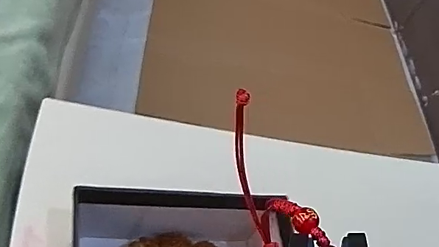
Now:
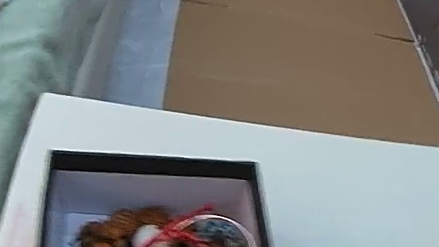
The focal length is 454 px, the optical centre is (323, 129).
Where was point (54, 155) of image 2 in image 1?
[78, 191]
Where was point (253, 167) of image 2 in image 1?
[280, 200]
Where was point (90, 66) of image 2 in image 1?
[74, 48]
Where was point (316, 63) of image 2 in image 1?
[293, 45]
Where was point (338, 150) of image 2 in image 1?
[344, 166]
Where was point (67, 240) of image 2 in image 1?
out of view
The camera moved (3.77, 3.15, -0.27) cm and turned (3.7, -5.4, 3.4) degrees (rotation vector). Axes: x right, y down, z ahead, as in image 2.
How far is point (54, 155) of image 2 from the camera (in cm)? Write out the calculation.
Same point in image 1: (78, 191)
Lens distortion: too large to triangulate
Depth ≈ 18.3 cm
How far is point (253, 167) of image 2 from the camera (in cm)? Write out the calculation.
Same point in image 1: (280, 200)
Lens distortion: small
With the camera's turn undone = (280, 200) rotated by (-3.7, 5.4, -3.4) degrees = (328, 231)
Disparity in x = 328 - 253 = 75 px
Pixels from centre = 328 - 323 = 5 px
Depth = (focal length × move right - pixels from centre × move ahead) / disparity = (454 × 3.77 - 5 × (-0.27)) / 75 = (1711.58 - (-1.35)) / 75 = 1712.93 / 75 = 22.8 cm
